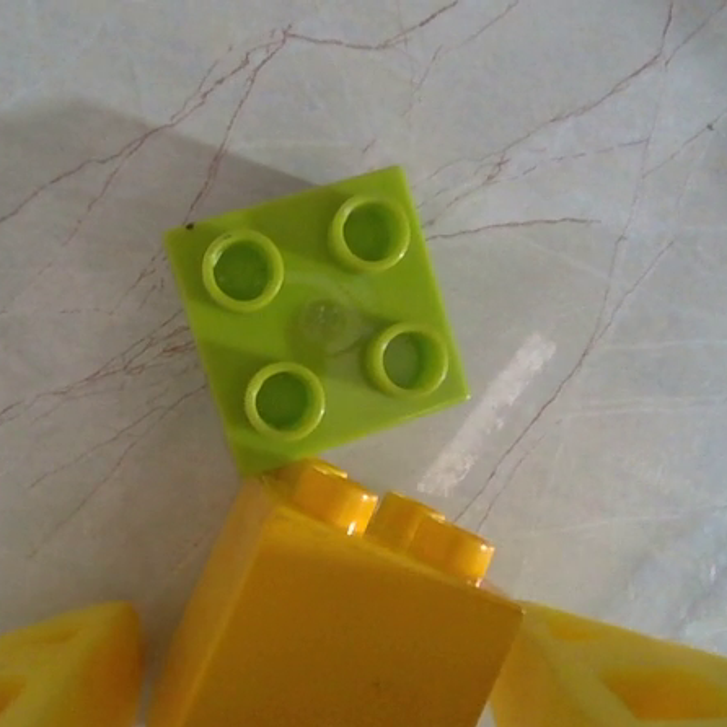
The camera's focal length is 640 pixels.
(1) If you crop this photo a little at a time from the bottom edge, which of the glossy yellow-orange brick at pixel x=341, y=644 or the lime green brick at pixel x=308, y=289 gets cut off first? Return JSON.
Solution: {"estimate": "the glossy yellow-orange brick"}
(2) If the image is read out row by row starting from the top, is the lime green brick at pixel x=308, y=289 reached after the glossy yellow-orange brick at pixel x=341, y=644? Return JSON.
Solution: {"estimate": "no"}
